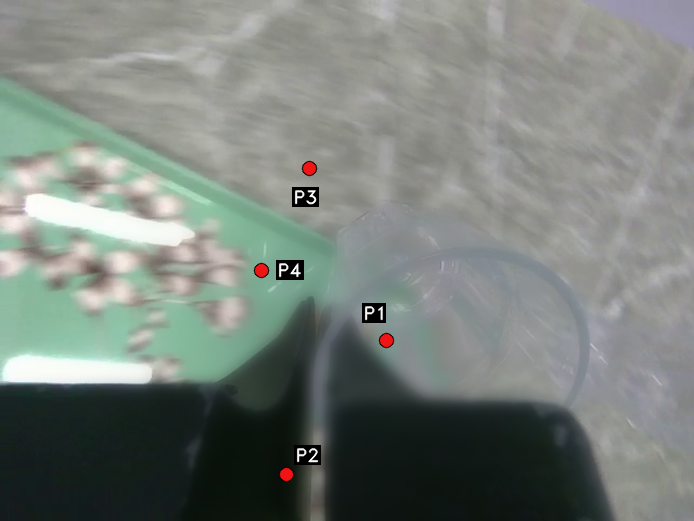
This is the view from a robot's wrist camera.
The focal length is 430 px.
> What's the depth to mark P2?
Roughly 0.062 m
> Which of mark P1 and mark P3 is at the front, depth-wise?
Mark P1
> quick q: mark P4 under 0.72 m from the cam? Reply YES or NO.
YES
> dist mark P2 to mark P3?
Roughly 0.277 m
